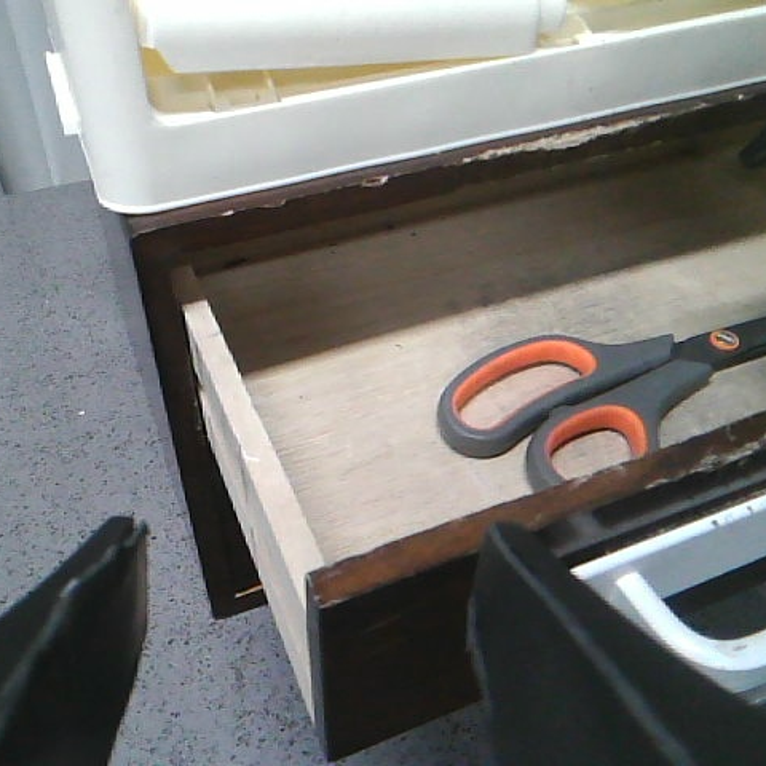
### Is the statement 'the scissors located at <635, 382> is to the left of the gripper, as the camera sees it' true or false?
false

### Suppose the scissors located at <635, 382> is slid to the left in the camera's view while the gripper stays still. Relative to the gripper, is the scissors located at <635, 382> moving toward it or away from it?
toward it

